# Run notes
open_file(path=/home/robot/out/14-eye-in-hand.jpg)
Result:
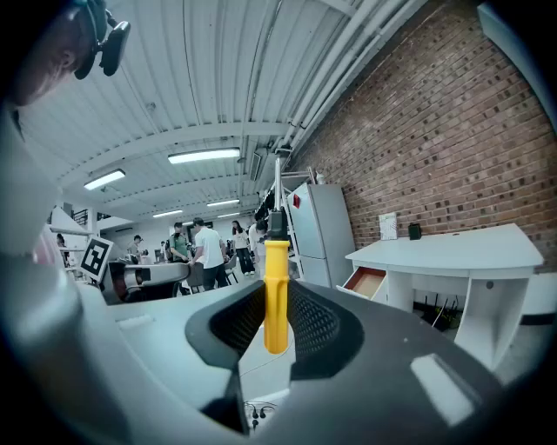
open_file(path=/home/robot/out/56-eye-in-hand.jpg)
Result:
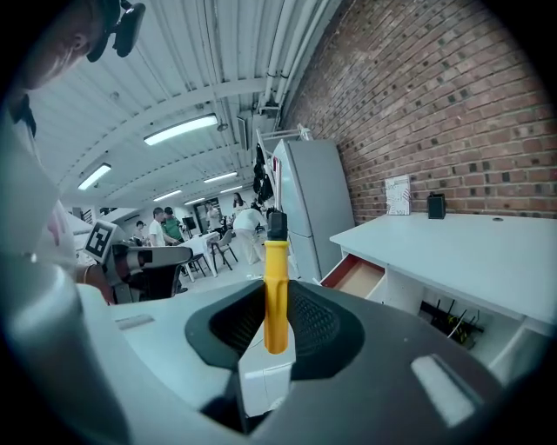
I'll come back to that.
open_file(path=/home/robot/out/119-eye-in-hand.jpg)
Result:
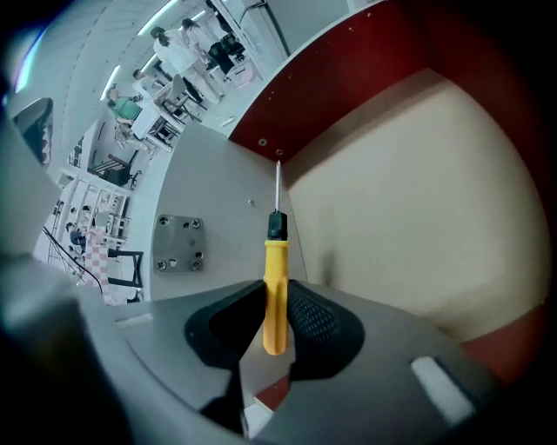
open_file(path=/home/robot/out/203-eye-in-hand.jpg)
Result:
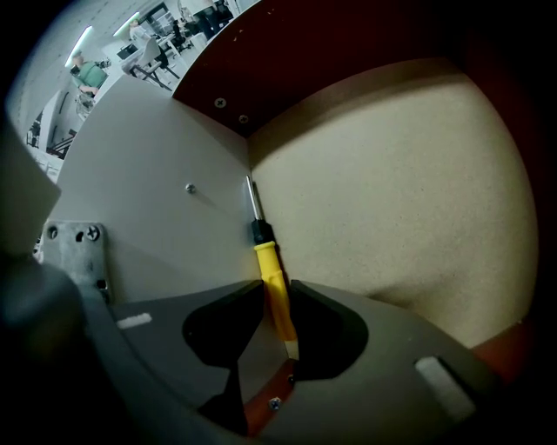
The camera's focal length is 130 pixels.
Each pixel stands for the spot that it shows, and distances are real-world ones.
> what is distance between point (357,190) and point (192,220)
0.12 meters
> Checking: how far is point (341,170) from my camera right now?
0.09 meters
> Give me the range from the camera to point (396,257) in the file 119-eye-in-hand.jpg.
0.10 meters
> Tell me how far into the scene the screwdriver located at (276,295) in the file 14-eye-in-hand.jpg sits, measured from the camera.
0.10 meters
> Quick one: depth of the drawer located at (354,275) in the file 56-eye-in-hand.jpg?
0.69 meters
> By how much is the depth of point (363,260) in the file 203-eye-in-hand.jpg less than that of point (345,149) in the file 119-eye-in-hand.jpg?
0.07 meters
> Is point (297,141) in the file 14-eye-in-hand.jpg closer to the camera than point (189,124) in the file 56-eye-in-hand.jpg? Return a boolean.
False
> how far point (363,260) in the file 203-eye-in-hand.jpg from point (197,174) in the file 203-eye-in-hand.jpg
0.14 meters
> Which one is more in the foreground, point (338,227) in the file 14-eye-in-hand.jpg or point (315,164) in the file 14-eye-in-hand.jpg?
Point (338,227) in the file 14-eye-in-hand.jpg
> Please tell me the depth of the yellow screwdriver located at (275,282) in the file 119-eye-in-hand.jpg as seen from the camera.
0.10 meters
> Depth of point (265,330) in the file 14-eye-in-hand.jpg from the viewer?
0.10 meters
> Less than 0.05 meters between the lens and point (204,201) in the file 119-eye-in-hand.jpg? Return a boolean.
False
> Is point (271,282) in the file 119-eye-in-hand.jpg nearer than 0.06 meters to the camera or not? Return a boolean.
False
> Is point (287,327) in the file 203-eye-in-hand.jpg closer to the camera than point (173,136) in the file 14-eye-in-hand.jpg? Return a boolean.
True
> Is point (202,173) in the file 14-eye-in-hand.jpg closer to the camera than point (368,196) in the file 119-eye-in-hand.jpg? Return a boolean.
False
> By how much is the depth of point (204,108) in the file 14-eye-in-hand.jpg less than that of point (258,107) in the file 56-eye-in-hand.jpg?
0.42 meters
